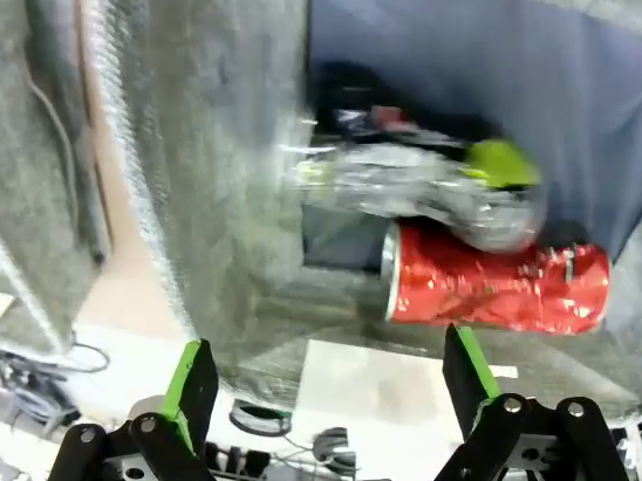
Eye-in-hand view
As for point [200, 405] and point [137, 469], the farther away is point [200, 405].
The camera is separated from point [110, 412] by 439 mm.
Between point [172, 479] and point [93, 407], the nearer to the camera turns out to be point [172, 479].
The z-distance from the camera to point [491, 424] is 86 mm.
